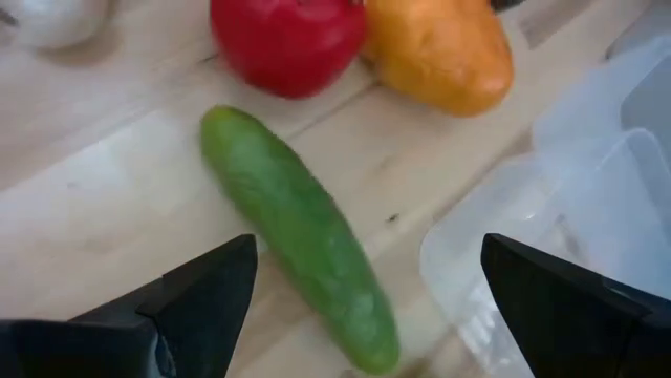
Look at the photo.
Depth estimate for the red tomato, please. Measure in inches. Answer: I'd say 5.2 inches.
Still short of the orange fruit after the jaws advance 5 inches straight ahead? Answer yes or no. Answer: no
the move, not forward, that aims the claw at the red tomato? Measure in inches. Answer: Roughly 1.2 inches left and 2.6 inches up.
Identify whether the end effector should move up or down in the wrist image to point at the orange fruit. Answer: Up, in the image.
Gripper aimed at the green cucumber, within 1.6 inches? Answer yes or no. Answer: yes
